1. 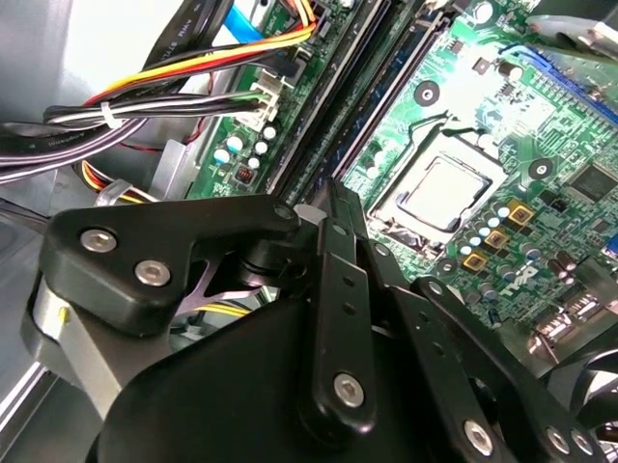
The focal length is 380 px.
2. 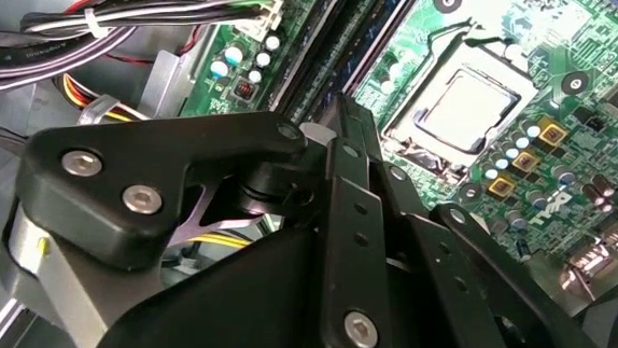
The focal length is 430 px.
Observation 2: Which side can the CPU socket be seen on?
Right.
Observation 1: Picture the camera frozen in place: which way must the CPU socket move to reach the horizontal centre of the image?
Left.
